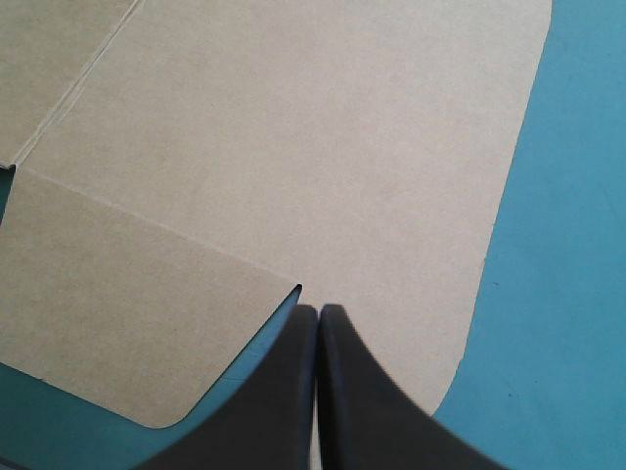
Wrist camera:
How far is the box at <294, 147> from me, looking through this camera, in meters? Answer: Its depth is about 0.315 m.
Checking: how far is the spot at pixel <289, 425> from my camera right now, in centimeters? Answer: The depth is 7.0 cm.
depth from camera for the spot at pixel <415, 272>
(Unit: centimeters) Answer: Estimated at 29.5 cm.
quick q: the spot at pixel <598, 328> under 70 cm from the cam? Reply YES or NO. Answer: YES.
